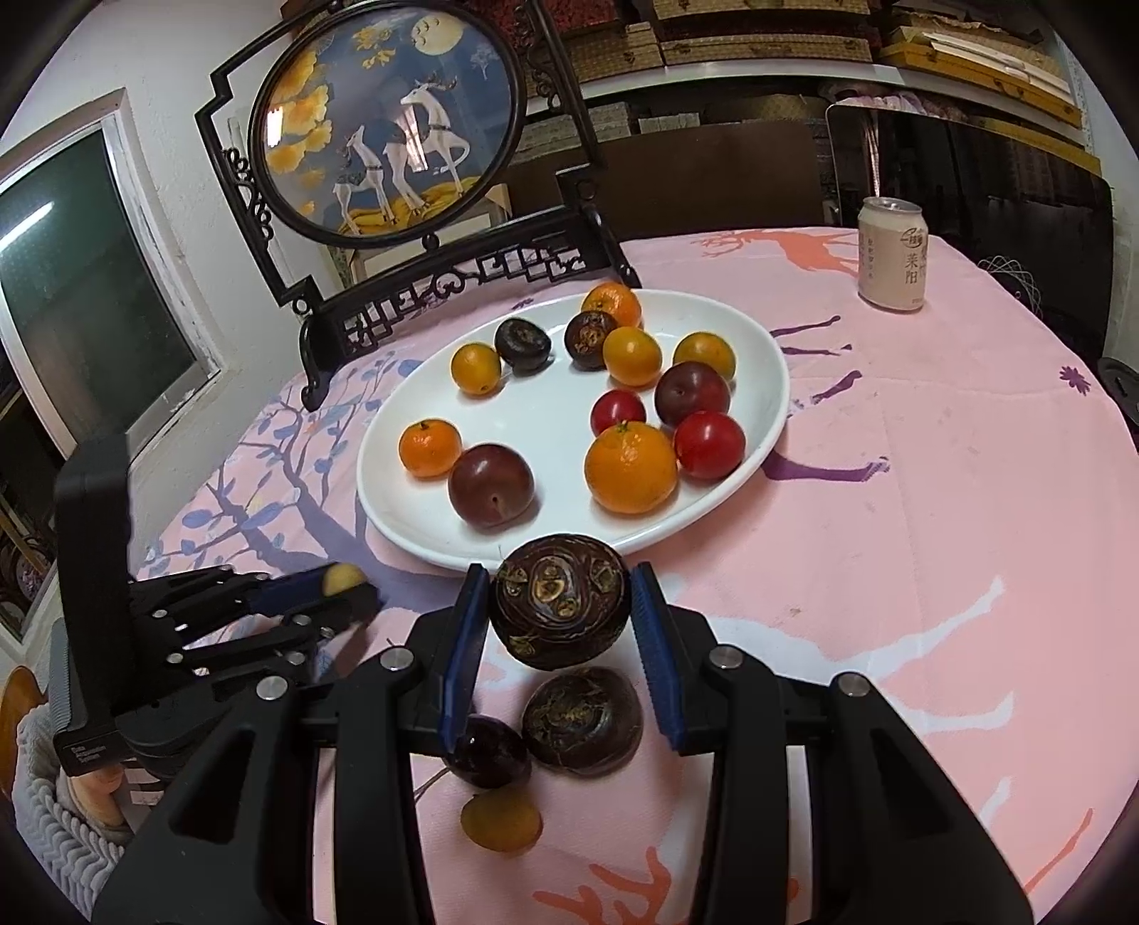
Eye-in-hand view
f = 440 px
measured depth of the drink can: 22.9 centimetres.
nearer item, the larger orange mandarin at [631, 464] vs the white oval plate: The larger orange mandarin.
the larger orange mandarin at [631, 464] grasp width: 3.9 centimetres.
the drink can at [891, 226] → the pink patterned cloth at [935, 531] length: 24.8 centimetres.
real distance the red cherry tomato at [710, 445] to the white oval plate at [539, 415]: 12.9 centimetres.
